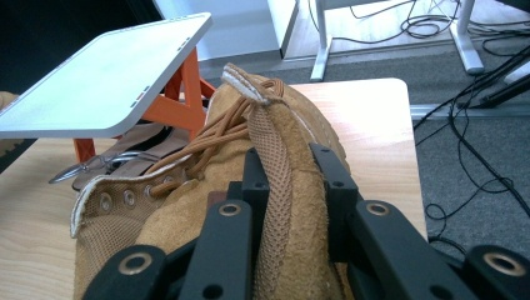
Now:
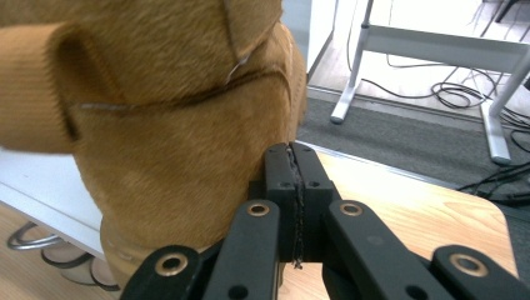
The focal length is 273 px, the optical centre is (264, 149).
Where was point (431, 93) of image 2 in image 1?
[401, 30]
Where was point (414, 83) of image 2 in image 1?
[383, 26]
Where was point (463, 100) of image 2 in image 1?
[432, 28]
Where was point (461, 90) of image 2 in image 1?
[429, 19]
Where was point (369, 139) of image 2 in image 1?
hidden
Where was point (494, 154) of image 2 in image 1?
[468, 67]
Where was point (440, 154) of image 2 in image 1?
[418, 82]
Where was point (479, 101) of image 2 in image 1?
[447, 24]
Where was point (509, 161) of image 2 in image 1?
[483, 69]
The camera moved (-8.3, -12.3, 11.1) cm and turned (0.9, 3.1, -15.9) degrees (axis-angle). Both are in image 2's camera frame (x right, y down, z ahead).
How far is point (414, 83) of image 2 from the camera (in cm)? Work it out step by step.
In image 1: (383, 26)
Lens distortion: small
Corrected for the turn = (383, 26) rotated by (-0.9, -3.1, 15.9) degrees = (393, 68)
Shift in x = 393 − 414 = -21 px
Pixels from centre = 393 − 264 = 129 px
Depth = (focal length × move right − pixels from centre × move ahead) ÷ shift = (273 × (-8.3) − 129 × 11.1) ÷ (-21) = (-2265.9 − 1431.9) ÷ (-21) = -3697.8 ÷ (-21) = 176.1 cm
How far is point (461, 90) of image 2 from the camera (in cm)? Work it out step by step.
In image 1: (429, 19)
Lens distortion: small
Corrected for the turn = (429, 19) rotated by (-0.9, -3.1, 15.9) degrees = (436, 74)
Shift in x = 436 − 461 = -25 px
Pixels from centre = 436 − 264 = 172 px
Depth = (focal length × move right − pixels from centre × move ahead) ÷ shift = (273 × (-8.3) − 172 × 11.1) ÷ (-25) = (-2265.9 − 1909.2) ÷ (-25) = -4175.1 ÷ (-25) = 167.0 cm
